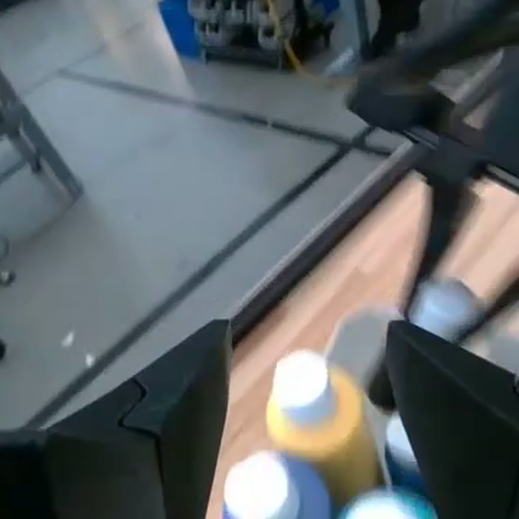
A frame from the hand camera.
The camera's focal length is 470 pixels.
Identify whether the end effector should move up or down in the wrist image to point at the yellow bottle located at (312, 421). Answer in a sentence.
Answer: In the gripper's camera frame, the direction toward the yellow bottle located at (312, 421) is down.
